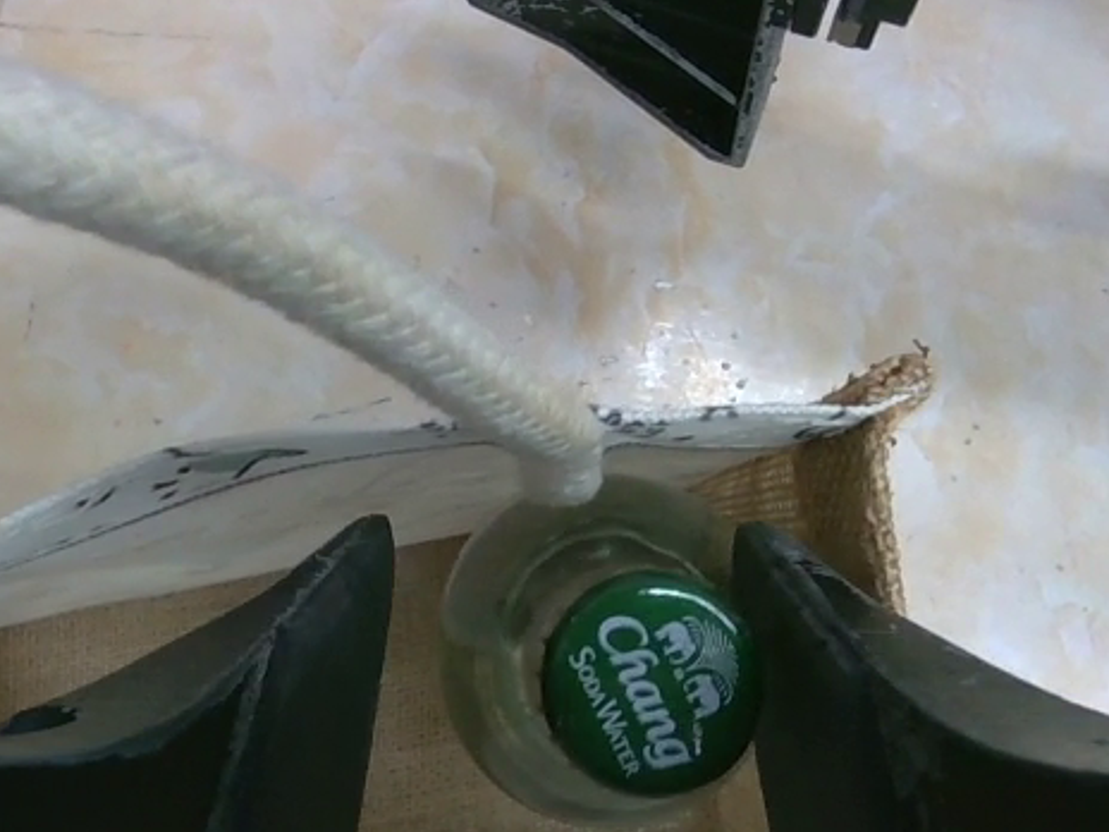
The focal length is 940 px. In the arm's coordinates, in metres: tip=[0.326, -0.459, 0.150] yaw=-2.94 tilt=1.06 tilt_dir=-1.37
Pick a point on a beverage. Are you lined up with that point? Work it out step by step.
Beverage: pixel (601, 663)
Spot straight below the gripper: (563, 547)
Offset right in the picture ~ 0.005 m
Offset up in the picture ~ -0.015 m
Picture right, in the arm's axes = (cos(yaw), sin(yaw)) = (cos(-2.94), sin(-2.94)) = (-0.980, -0.200)
Picture up, in the arm's axes = (-sin(yaw), cos(yaw)) = (0.200, -0.980)
Move = offset right * picture right + offset up * picture up = 0.005 * (-0.980, -0.200) + (-0.015) * (0.200, -0.980) = (-0.008, 0.014) m
New position = tip + move = (0.326, -0.459) + (-0.008, 0.014) = (0.318, -0.445) m
Distance to move = sqrt((-0.008)**2 + 0.014**2) = 0.016 m
Lined up (within 0.02 m)? 0.016 < 0.02, so yes
